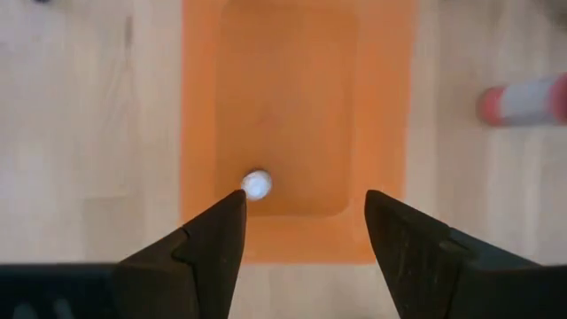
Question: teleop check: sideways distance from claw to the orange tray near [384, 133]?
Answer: Right by 7.0 centimetres

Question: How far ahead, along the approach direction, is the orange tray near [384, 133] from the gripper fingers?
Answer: Around 12.8 centimetres

